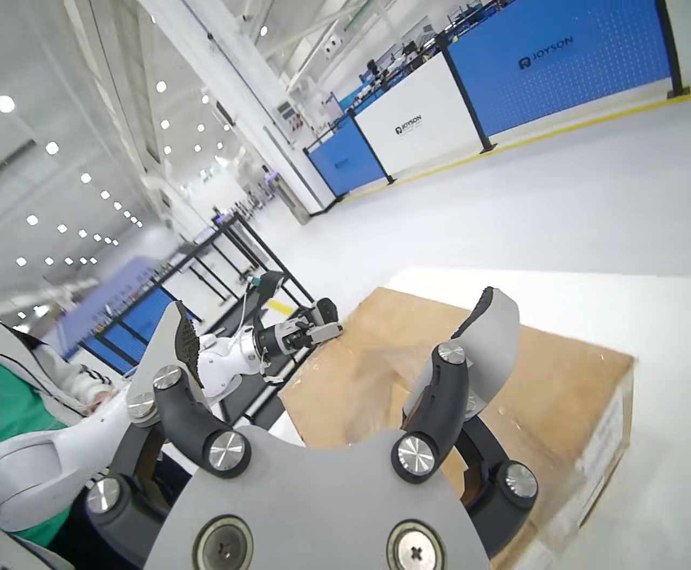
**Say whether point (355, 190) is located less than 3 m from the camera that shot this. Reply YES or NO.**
NO

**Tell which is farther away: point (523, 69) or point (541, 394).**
point (523, 69)

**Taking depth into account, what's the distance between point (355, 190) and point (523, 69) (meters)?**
3.11 m

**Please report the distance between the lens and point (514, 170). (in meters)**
2.07 m

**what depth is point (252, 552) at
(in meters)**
0.04 m

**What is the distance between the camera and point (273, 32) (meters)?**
4.08 m

